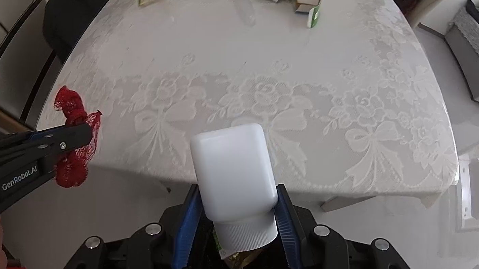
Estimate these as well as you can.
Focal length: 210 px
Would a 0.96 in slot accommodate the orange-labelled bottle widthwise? No orange-labelled bottle in view, so I can't say.
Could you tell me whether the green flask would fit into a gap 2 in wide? I can't spot any green flask.
